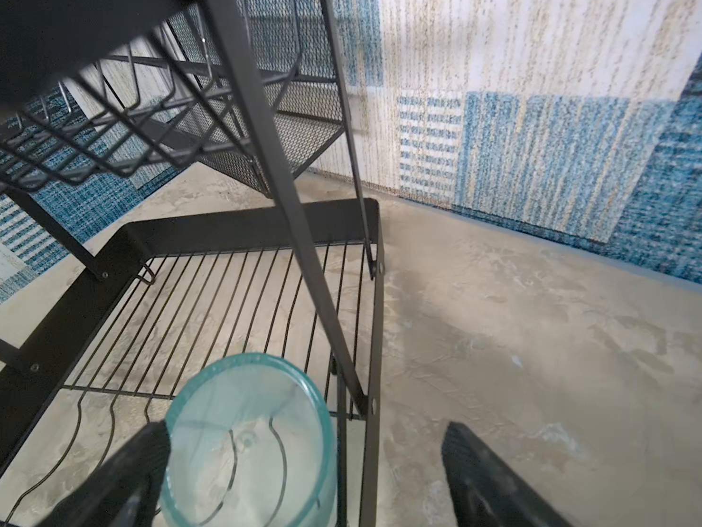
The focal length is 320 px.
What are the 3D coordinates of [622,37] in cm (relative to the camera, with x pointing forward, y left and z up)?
(22.7, -16.6, 13.1)

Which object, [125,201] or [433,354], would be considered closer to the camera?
[433,354]

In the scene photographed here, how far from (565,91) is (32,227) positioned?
709 millimetres

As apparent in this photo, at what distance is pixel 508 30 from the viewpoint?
255 millimetres

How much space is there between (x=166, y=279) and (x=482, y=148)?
35.3cm

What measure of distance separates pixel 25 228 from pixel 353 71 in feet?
1.83

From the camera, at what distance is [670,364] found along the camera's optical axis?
0.759 feet

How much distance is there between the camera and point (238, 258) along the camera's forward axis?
350 mm

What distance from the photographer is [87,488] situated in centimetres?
6.1

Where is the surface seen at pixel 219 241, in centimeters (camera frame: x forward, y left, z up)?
(33.6, 14.6, 2.3)

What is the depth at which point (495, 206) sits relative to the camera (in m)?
0.35

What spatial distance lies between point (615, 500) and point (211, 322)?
1.003ft

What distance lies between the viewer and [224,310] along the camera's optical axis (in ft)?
1.02

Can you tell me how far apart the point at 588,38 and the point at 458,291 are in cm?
18.0

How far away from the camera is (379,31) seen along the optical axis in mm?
305

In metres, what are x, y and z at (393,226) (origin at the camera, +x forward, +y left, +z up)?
(0.353, -0.042, 0.037)

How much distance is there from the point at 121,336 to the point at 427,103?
0.38 meters

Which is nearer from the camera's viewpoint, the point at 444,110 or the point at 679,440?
the point at 679,440

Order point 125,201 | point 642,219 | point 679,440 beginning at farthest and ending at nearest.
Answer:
point 125,201, point 642,219, point 679,440

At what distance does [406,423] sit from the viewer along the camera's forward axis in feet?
0.74

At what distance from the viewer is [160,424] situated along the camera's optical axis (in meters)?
0.09

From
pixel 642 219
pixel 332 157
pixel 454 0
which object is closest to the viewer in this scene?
pixel 454 0
